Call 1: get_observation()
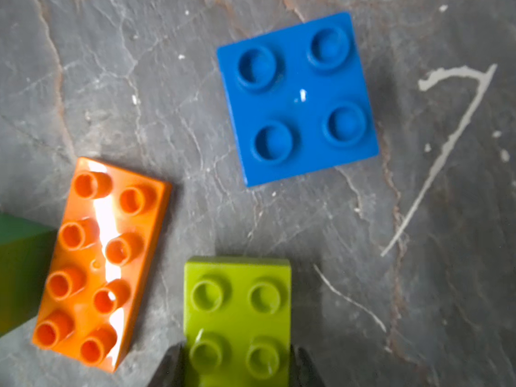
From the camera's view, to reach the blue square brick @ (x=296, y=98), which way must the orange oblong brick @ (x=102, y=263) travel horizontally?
Right
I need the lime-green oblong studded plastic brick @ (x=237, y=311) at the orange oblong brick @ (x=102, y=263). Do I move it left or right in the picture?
Left
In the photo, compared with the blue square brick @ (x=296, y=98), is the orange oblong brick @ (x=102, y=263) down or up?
Down
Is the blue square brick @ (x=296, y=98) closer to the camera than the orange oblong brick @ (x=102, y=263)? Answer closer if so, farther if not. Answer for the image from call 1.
Closer
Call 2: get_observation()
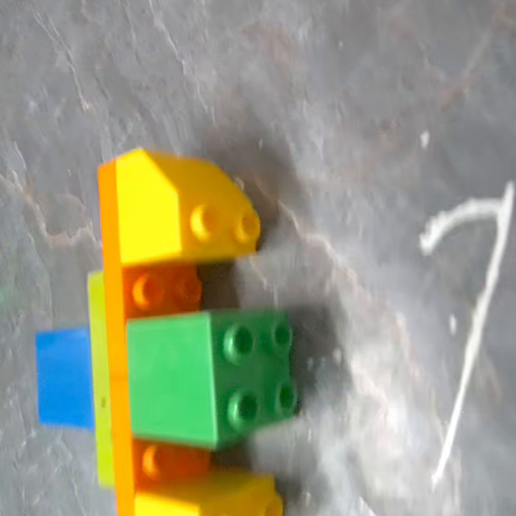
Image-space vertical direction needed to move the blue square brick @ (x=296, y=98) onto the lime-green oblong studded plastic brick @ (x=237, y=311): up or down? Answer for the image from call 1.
Down
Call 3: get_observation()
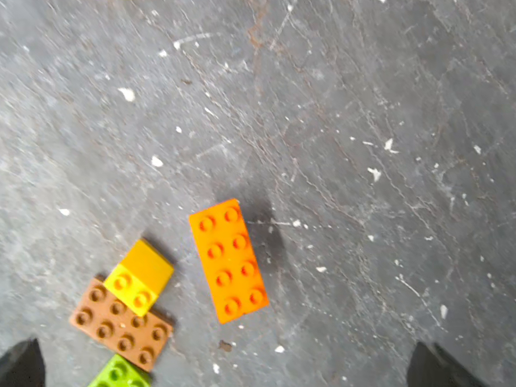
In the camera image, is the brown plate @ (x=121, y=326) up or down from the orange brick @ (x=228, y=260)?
Down
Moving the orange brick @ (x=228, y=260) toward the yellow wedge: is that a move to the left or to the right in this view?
Left
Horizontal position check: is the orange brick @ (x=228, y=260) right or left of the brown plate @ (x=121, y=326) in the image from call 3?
Right
